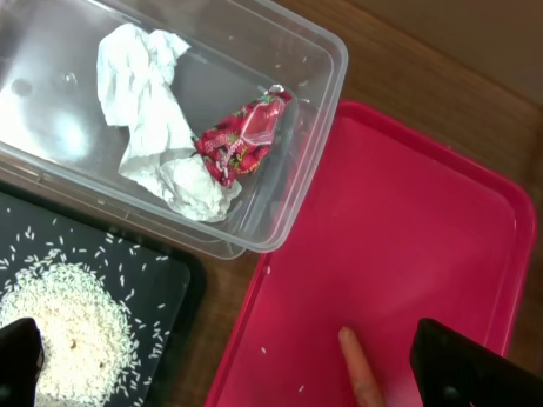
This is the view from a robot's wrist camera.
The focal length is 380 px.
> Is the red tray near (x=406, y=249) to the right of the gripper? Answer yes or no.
Yes.
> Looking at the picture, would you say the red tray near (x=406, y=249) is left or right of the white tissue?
Right.
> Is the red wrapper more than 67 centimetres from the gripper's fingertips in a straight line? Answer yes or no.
No.
